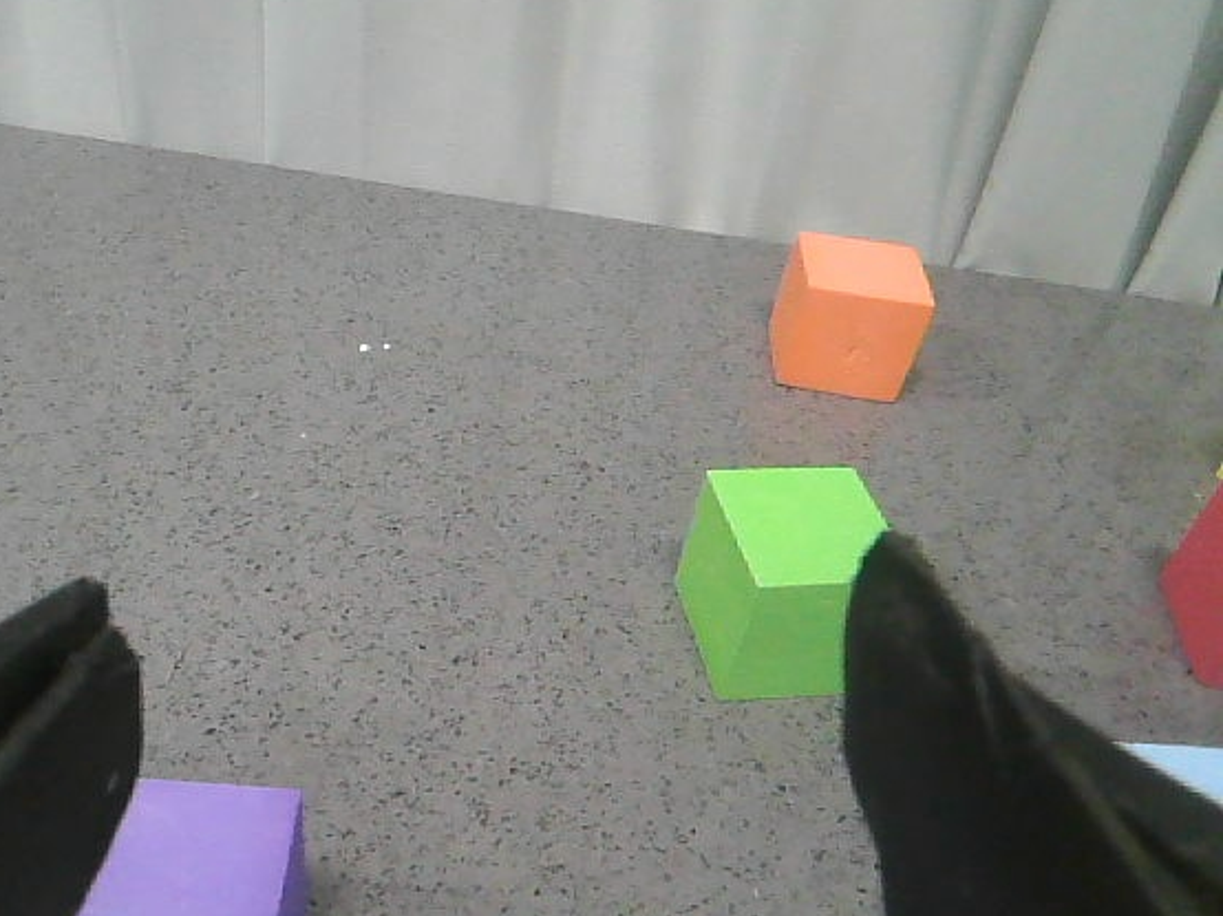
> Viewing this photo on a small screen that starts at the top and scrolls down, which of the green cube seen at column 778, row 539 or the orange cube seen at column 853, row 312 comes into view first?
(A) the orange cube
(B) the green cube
A
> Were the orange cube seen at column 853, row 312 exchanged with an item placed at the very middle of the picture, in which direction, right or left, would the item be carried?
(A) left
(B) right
B
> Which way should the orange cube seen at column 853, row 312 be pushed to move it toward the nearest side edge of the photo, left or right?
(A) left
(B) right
B
